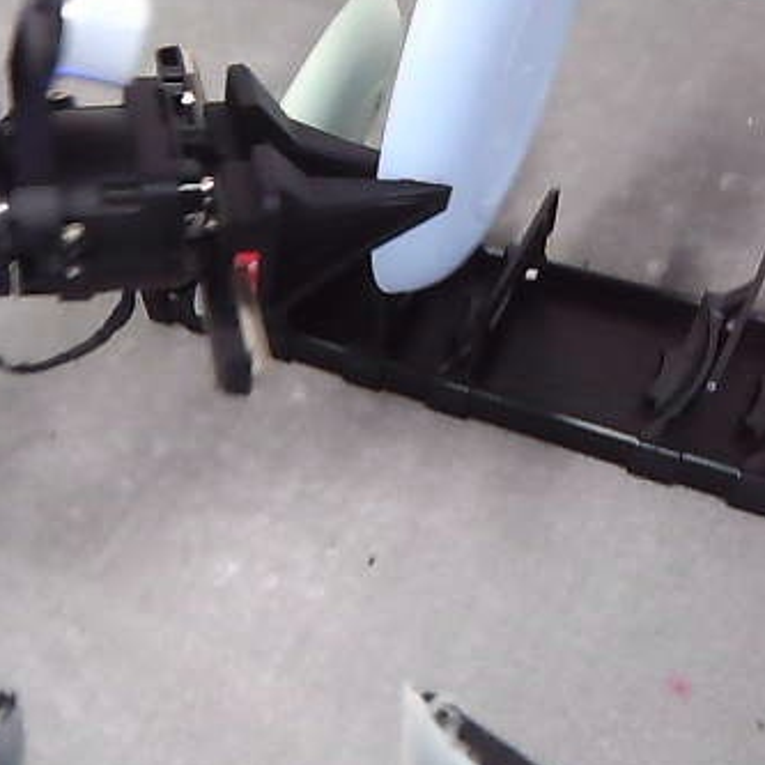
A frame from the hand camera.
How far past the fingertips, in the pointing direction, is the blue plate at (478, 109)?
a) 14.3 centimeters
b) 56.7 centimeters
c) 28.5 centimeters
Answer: c
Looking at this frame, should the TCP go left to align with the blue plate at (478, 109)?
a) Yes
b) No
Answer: b
